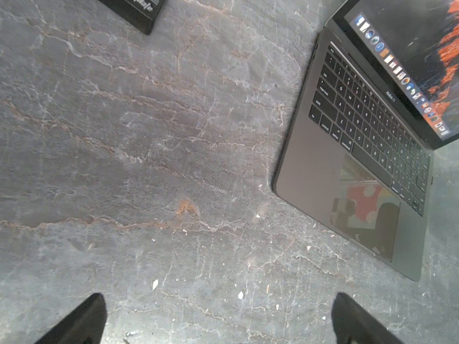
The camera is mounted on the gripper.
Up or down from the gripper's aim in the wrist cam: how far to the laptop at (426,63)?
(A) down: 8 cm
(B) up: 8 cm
(B)
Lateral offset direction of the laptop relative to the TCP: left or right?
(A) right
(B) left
(A)
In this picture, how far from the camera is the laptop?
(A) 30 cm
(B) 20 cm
(A)
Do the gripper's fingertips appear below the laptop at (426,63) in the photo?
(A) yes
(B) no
(A)
